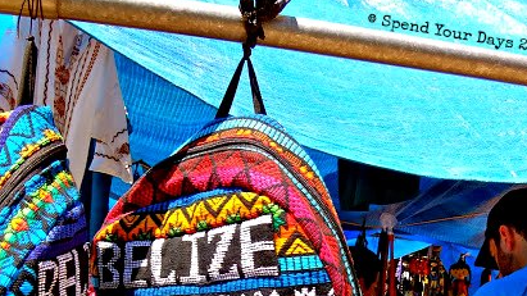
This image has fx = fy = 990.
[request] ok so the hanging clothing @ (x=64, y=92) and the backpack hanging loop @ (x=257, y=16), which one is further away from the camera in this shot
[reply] the hanging clothing
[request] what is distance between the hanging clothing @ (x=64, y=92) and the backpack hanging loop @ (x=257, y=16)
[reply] approx. 0.639 m
